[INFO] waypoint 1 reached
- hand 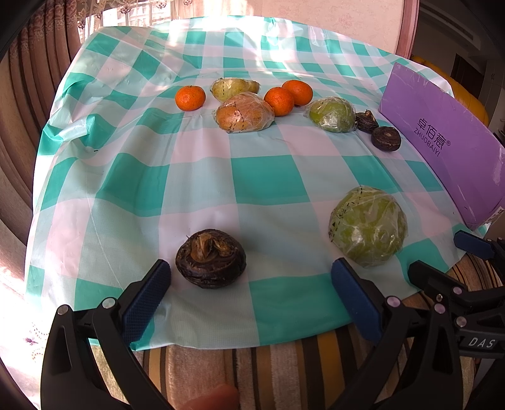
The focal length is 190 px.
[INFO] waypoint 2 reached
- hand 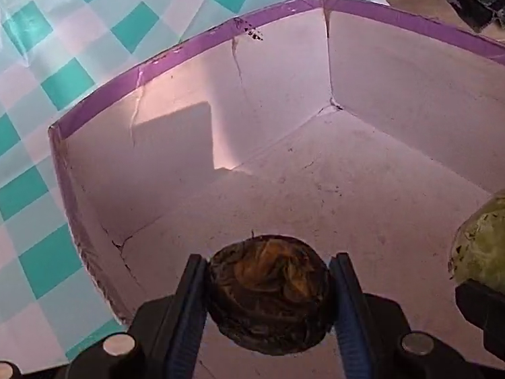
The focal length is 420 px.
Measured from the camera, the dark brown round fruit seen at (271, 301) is 4 inches away.
